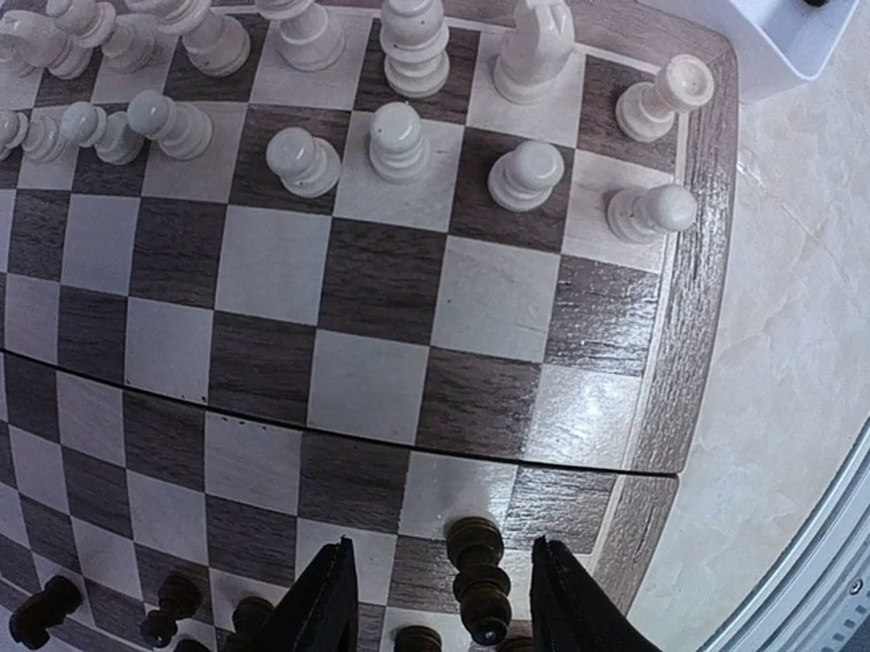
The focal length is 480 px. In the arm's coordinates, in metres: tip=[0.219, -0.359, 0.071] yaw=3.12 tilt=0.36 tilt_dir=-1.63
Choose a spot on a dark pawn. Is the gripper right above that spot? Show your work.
Dark pawn: pixel (68, 601)
Spot straight below the gripper: (439, 492)
Gap right in the picture ≈ -0.152 m
Gap up in the picture ≈ -0.060 m
Picture right, in the arm's axes = (cos(yaw), sin(yaw)) = (cos(3.12), sin(3.12)) = (-1.000, 0.022)
Picture up, in the arm's axes = (-sin(yaw), cos(yaw)) = (-0.022, -1.000)
Move = gap right · picture right + gap up · picture up = -0.152 · (-1.000, 0.022) + (-0.060) · (-0.022, -1.000) = (0.153, 0.057) m
New position = tip + move = (0.219, -0.359) + (0.153, 0.057) = (0.372, -0.302) m
Distance to move = √(0.153² + 0.057²) = 0.163 m
Lined up (within 0.02 m)? 0.163 ≥ 0.02, so no
